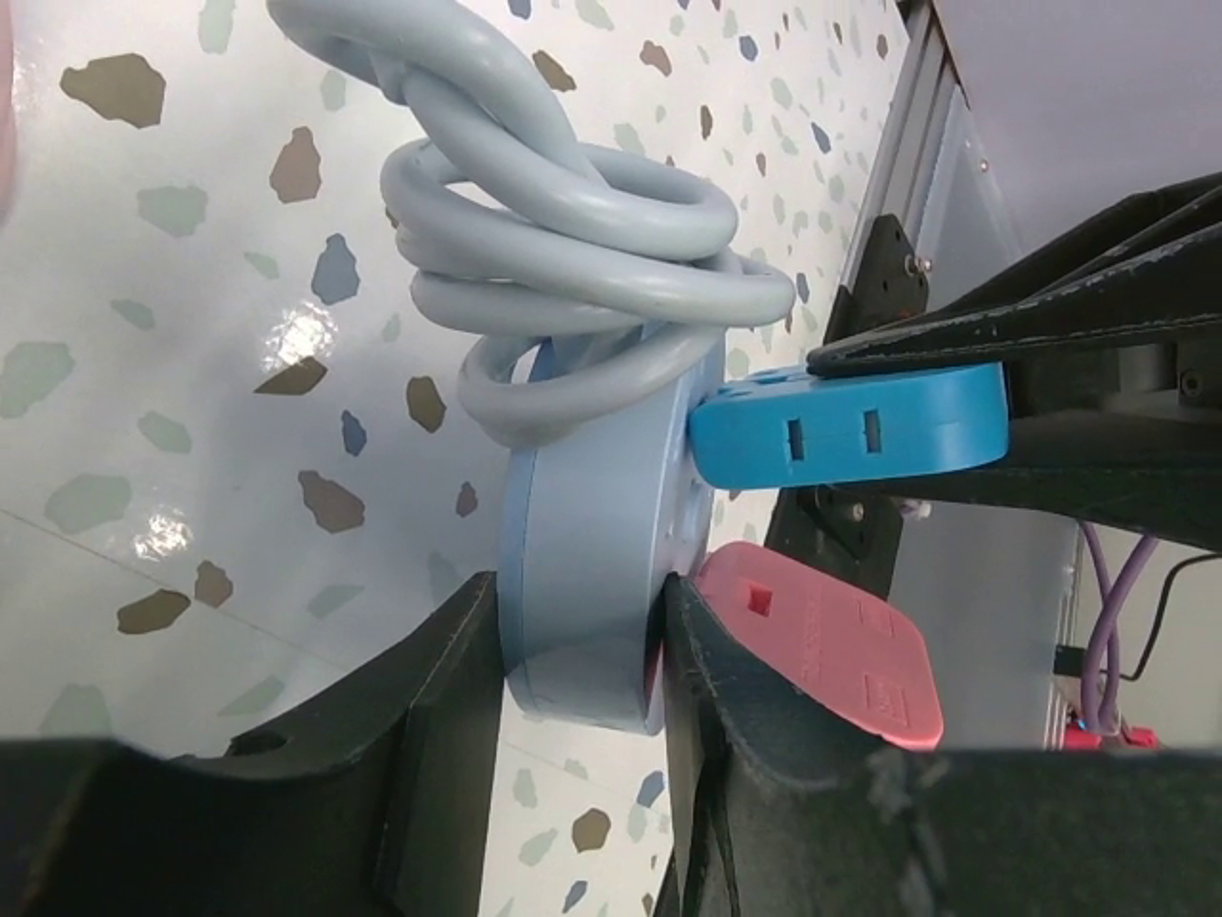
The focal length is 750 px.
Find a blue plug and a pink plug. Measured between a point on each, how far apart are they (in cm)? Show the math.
Blue plug: pixel (783, 428), depth ~ 12.6 cm
Pink plug: pixel (833, 639), depth ~ 16.1 cm
Gap in the image plane ~ 4.8 cm
Depth gap = 16.1 - 12.6 = 3.5 cm
Total distance = sqrt(gap in the image plane**2 + depth gap**2) = sqrt(4.8**2 + 3.5**2) = 5.9 cm
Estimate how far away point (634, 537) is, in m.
0.122
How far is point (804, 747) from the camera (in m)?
0.067
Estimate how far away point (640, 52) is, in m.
0.286
